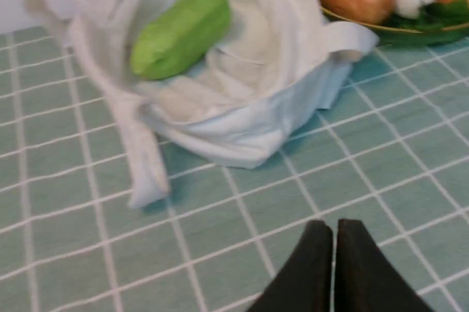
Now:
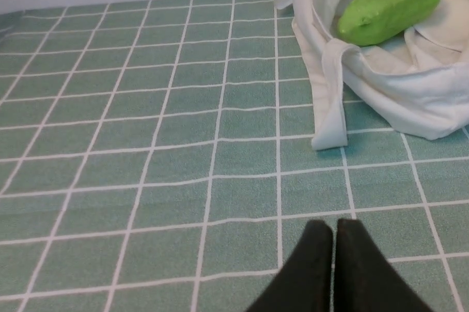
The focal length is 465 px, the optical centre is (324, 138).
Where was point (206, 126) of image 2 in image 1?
[11, 207]
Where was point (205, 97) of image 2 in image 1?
[3, 171]
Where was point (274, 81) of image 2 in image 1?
[78, 134]
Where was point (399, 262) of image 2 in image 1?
[239, 303]
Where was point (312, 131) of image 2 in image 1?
[131, 185]
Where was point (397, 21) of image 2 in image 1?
[194, 47]
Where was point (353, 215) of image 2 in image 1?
[189, 269]
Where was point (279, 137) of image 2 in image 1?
[97, 200]
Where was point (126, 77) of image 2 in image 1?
out of view
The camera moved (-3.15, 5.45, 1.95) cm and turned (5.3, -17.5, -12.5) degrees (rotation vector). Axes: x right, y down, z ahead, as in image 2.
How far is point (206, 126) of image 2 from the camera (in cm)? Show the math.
In image 1: (11, 207)
Lens distortion: small
Corrected for the turn = (11, 207) rotated by (-5.3, 17.5, 12.5) degrees = (173, 192)
Parallax in y = 192 − 126 = 66 px
Pixels from centre = 192 − 138 = 54 px
Depth = (focal length × move down − pixels from centre × move ahead) / parallax = (465 × 5.45 − 54 × 1.95) / 66 = (2534.25 − 105.3) / 66 = 2428.95 / 66 = 36.8 cm
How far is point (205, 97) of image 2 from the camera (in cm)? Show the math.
In image 1: (3, 171)
Lens distortion: small
Corrected for the turn = (3, 171) rotated by (-5.3, 17.5, 12.5) degrees = (175, 160)
Parallax in y = 160 − 97 = 63 px
Pixels from centre = 160 − 138 = 22 px
Depth = (focal length × move down − pixels from centre × move ahead) / parallax = (465 × 5.45 − 22 × 1.95) / 63 = (2534.25 − 42.9) / 63 = 2491.35 / 63 = 39.5 cm
